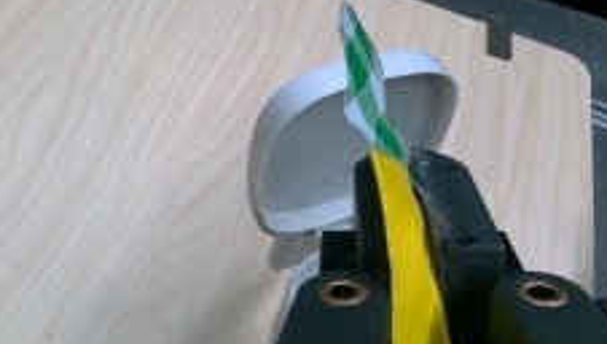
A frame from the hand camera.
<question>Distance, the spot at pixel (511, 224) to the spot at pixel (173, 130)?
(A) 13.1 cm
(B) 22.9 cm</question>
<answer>B</answer>
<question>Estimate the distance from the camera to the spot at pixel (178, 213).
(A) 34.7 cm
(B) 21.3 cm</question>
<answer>A</answer>
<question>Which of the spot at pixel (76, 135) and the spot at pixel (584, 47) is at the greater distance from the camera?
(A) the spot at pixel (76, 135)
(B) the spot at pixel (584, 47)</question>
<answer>B</answer>
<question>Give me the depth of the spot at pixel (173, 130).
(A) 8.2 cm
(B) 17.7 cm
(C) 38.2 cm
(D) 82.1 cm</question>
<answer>C</answer>
